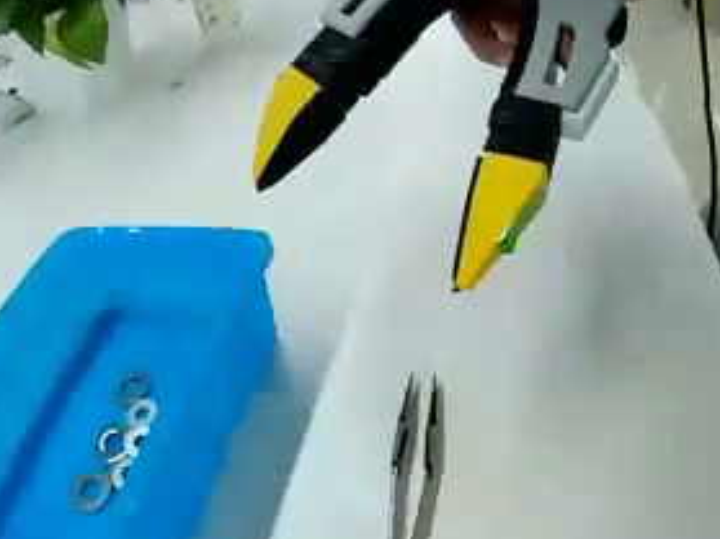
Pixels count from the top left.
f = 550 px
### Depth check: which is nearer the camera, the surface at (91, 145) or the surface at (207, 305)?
The surface at (207, 305)

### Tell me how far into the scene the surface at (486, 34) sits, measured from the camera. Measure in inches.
Approx. 8.9 inches

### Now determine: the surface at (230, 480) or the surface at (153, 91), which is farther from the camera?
The surface at (153, 91)

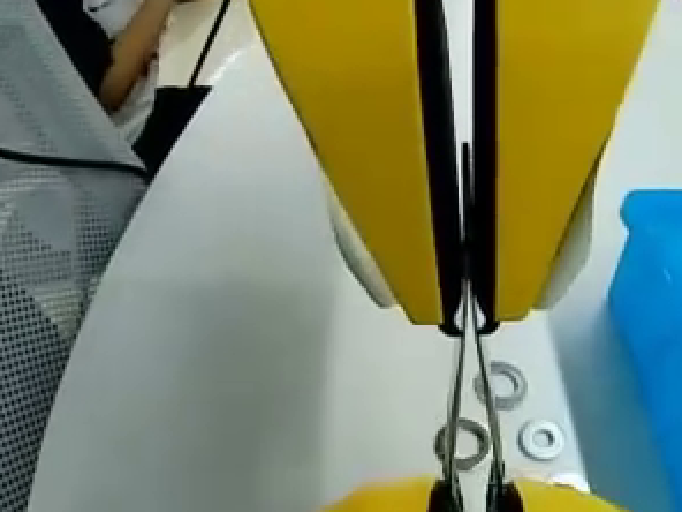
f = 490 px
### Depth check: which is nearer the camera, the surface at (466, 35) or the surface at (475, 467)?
The surface at (475, 467)

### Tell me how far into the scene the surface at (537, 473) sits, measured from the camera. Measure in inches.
Approx. 5.5 inches

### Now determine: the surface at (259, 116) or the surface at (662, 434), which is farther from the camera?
The surface at (259, 116)

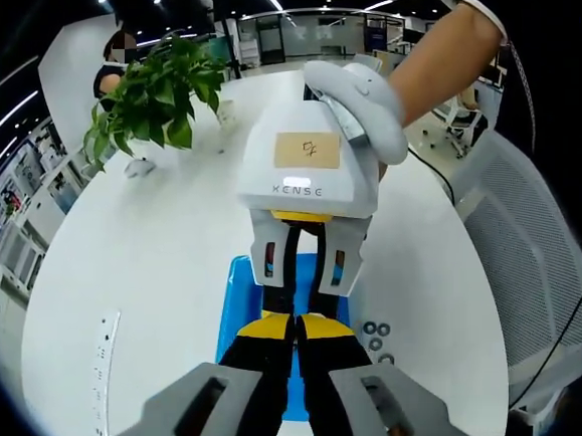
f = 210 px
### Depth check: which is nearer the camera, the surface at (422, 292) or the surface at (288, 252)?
The surface at (288, 252)

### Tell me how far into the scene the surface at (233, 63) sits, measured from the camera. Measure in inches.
Approx. 50.8 inches

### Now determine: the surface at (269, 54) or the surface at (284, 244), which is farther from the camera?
The surface at (269, 54)

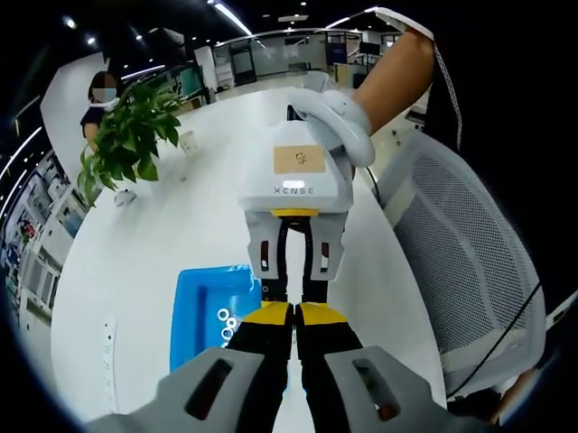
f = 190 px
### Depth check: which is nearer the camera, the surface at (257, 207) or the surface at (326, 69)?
The surface at (257, 207)

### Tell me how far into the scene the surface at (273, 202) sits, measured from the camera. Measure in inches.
Approx. 3.8 inches

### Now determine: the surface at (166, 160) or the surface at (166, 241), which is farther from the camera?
The surface at (166, 160)

